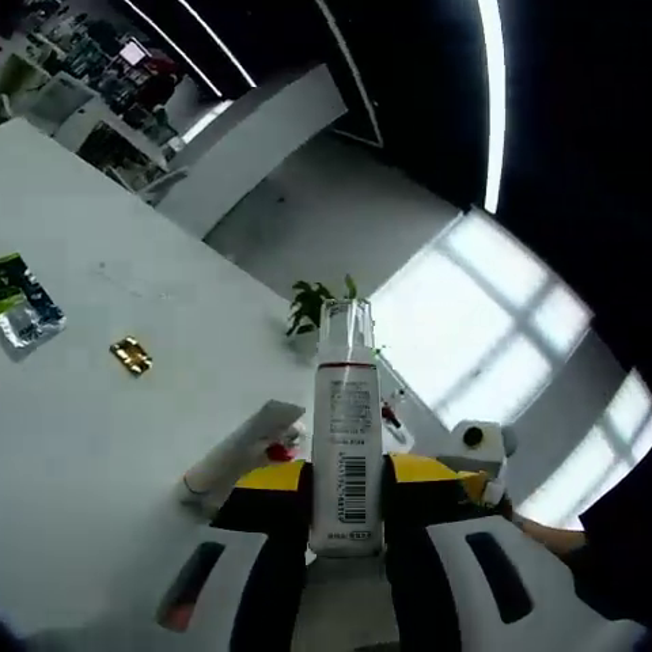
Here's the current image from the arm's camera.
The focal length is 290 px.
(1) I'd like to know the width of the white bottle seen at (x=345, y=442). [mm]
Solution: 26 mm
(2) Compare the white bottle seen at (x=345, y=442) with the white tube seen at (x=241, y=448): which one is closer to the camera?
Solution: the white bottle
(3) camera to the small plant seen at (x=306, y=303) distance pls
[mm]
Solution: 1147 mm
